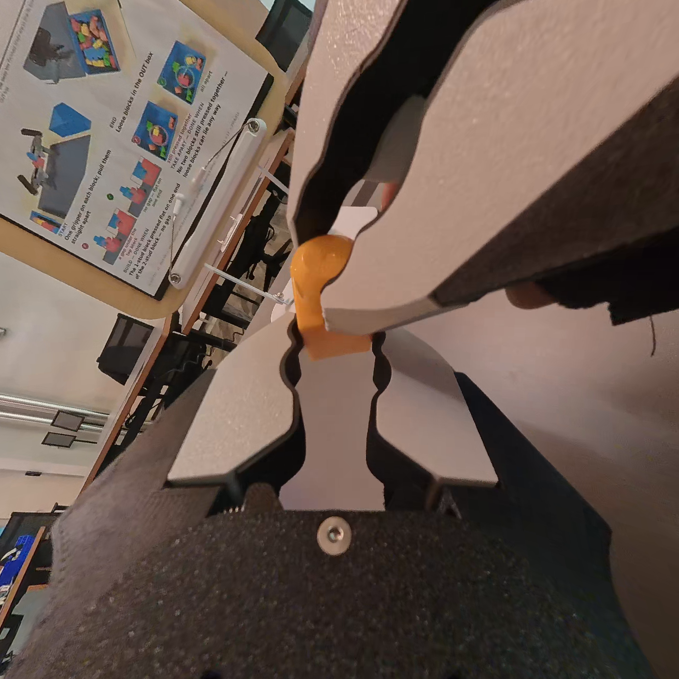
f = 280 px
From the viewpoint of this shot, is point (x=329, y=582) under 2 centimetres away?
no
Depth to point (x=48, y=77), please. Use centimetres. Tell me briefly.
The camera sees point (x=48, y=77) at a depth of 28.4 centimetres.
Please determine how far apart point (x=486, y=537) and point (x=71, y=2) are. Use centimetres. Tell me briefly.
Point (x=71, y=2) lies at a distance from point (x=486, y=537) of about 50.4 centimetres.
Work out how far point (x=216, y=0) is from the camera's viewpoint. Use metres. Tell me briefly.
The camera is separated from point (x=216, y=0) by 3.704 metres.
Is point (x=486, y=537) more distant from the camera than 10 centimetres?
no
